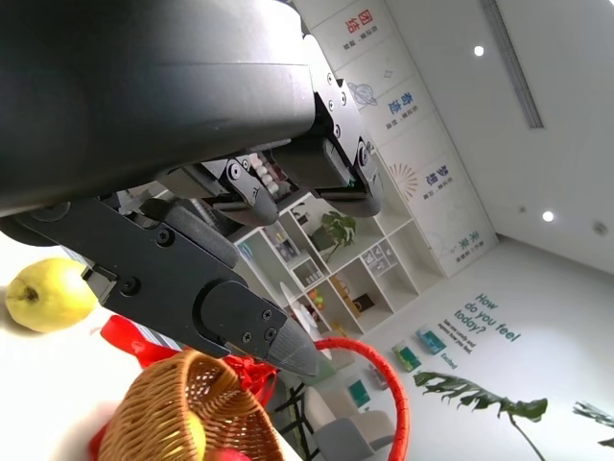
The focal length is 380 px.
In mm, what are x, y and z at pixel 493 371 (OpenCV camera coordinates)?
(1397, 1083, 2907)

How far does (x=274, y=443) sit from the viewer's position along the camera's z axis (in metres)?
0.366

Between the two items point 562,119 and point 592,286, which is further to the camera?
point 592,286

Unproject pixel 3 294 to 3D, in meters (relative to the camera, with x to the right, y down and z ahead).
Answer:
(-0.242, 0.050, 0.294)

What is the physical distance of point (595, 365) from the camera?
8.288 ft

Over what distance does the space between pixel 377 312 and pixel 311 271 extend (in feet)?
2.951

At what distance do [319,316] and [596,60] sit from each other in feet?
10.080

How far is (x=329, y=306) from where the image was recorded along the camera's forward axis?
4205 millimetres

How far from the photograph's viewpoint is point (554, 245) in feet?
10.992

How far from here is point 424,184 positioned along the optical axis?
12.502 feet

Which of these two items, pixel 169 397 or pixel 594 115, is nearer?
pixel 169 397

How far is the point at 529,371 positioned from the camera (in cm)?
274.6

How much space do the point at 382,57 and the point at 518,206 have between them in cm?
184.3

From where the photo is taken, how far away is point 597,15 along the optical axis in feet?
6.465

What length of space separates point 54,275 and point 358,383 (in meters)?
3.614

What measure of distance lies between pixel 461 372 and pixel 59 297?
3296mm

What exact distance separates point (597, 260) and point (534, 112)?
131.7 centimetres

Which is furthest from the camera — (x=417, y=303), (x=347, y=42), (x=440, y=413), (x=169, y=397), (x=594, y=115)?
(x=417, y=303)

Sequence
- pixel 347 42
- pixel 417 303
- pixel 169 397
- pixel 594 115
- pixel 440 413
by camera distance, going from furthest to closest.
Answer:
pixel 417 303 → pixel 347 42 → pixel 440 413 → pixel 594 115 → pixel 169 397

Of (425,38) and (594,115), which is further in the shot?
(425,38)

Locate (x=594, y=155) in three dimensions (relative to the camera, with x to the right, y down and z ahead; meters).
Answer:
(1.840, -0.493, 2.453)

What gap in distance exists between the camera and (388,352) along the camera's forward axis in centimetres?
368.0

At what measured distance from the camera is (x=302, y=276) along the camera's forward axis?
4061mm
